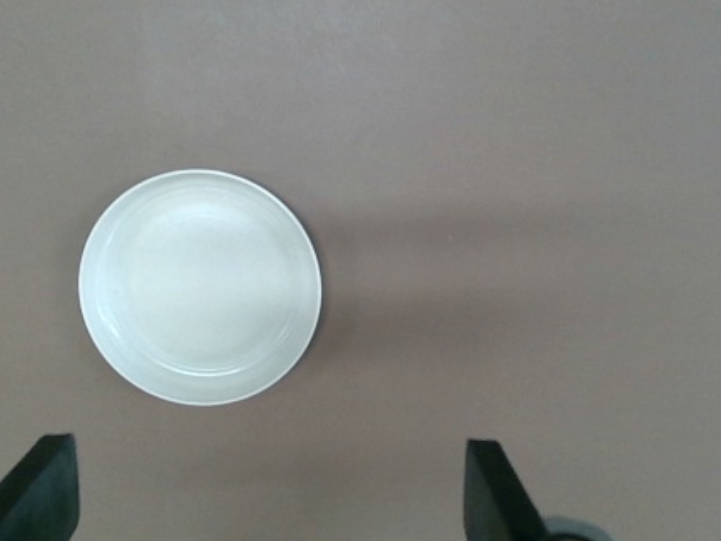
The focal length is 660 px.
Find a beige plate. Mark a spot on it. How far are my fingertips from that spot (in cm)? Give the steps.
Where the fingertips would meet: pixel (277, 453), depth ~ 16.4 cm
Beige plate: pixel (201, 288), depth ~ 55.8 cm
Ahead = object depth - fingertip depth = 55.8 - 16.4 = 39.4 cm
Right of the fingertips ~ -9.0 cm
Down from the fingertips ~ 0.3 cm
Distance = sqrt(ahead**2 + right**2 + down**2) = sqrt(39.4**2 + (-9.0)**2 + 0.3**2) = 40.4 cm
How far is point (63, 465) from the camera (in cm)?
14.3
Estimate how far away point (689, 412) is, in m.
0.572
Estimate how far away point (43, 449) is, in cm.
13.9
